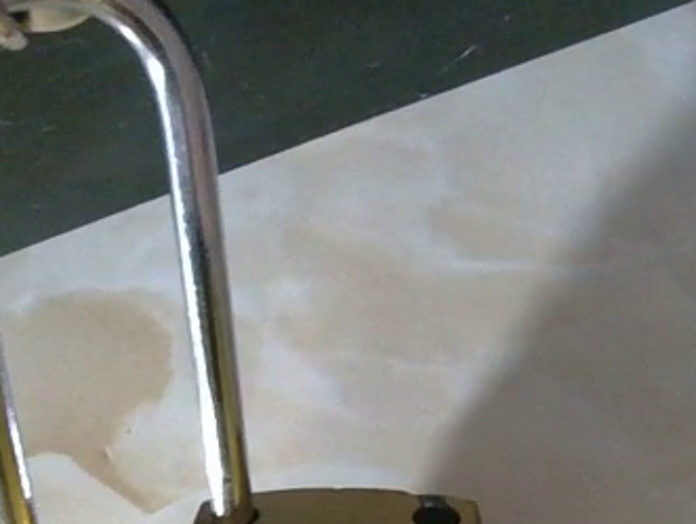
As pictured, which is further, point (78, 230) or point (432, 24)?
point (78, 230)

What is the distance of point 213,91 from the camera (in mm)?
99

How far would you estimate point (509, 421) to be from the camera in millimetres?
99

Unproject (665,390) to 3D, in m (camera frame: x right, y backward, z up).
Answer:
(0.037, -0.095, -0.015)

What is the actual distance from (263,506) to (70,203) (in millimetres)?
52

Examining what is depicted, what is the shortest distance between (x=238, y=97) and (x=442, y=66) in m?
0.026

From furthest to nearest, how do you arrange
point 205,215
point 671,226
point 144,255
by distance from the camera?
1. point 144,255
2. point 671,226
3. point 205,215

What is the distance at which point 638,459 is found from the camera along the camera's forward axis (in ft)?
0.308

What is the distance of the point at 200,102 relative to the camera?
74 mm

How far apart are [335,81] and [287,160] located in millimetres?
16

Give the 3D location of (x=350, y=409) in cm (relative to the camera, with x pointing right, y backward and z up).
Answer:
(0.0, -10.5, -1.9)

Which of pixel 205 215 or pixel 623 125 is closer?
pixel 205 215

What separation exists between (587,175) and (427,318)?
0.087ft

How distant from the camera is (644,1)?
0.101m

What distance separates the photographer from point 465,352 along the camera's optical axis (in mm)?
102

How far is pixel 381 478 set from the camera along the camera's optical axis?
0.336ft

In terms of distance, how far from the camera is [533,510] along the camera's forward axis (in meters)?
0.096

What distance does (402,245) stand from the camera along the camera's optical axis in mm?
108

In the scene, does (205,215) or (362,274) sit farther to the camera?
(362,274)

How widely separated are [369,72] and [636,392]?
50mm

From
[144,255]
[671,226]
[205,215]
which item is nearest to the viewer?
[205,215]

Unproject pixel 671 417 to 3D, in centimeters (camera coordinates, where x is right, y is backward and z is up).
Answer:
(3.8, -9.4, -1.8)
